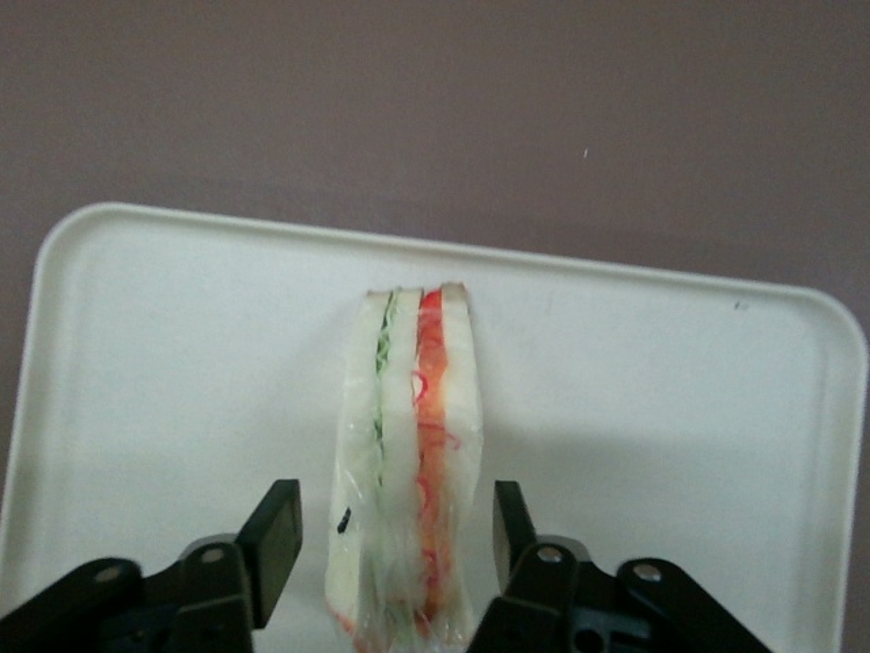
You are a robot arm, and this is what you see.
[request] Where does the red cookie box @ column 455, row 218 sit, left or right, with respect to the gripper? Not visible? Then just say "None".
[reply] None
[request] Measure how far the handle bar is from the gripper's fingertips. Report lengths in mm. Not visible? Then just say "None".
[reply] None
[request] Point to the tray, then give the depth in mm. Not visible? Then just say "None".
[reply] column 177, row 354, 244 millimetres
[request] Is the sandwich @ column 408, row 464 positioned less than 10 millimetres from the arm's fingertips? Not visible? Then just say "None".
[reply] Nope.
